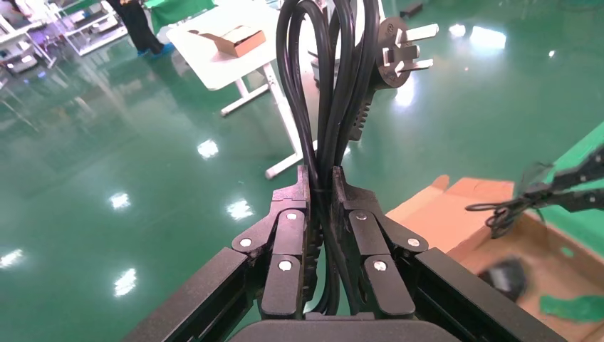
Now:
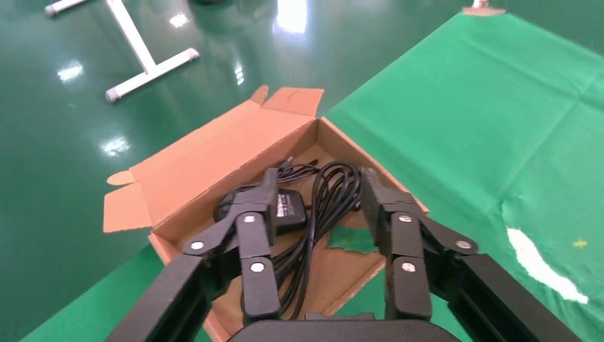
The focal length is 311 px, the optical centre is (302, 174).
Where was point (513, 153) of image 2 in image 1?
out of view
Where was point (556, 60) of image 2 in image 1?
out of view
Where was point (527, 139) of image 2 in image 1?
out of view
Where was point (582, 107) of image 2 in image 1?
out of view
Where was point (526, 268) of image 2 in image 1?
out of view
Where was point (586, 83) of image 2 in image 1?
out of view
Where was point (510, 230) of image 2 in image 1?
out of view
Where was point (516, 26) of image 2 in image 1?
out of view
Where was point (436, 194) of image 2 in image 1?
out of view
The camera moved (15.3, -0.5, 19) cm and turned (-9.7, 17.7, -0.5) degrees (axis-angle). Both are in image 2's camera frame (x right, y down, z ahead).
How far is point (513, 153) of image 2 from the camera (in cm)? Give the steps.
Same point in image 1: out of view, so can't triangulate
Depth by eye ≈ 42.4 cm
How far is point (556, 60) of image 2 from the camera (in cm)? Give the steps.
Same point in image 1: out of view, so can't triangulate
Depth by eye ≈ 50.7 cm
